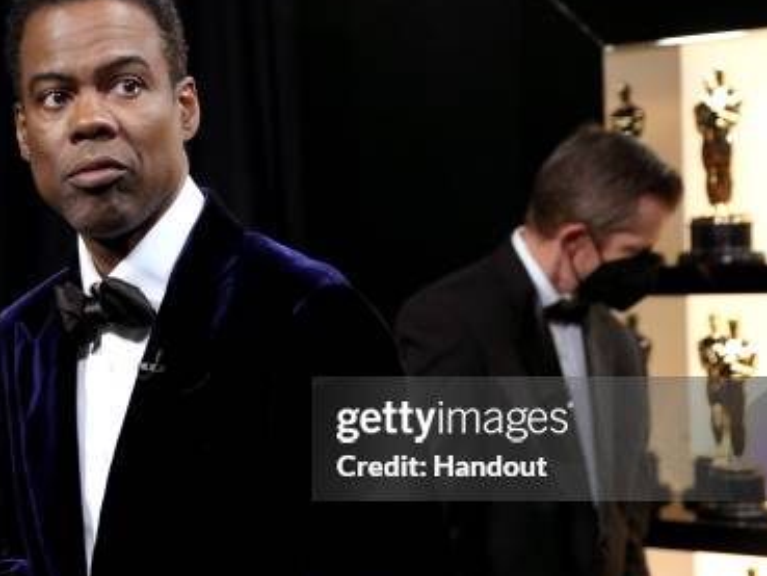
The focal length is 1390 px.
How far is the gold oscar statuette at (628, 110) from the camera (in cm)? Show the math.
Endpoints: (631, 85), (614, 130)
Actual size ≈ 10.3 cm
Size in the image = √((631 - 614)² + (130 - 85)²) = 48 px
Distance from the camera = focal length × actual size / size in the image = 1390 × 10.3 / 48 = 298.3 cm
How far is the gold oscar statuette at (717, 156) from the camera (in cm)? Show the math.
Endpoints: (723, 70), (722, 265)
Actual size ≈ 39.3 cm
Size in the image = √((723 - 722)² + (265 - 70)²) = 195 px
Distance from the camera = focal length × actual size / size in the image = 1390 × 39.3 / 195 = 280.1 cm
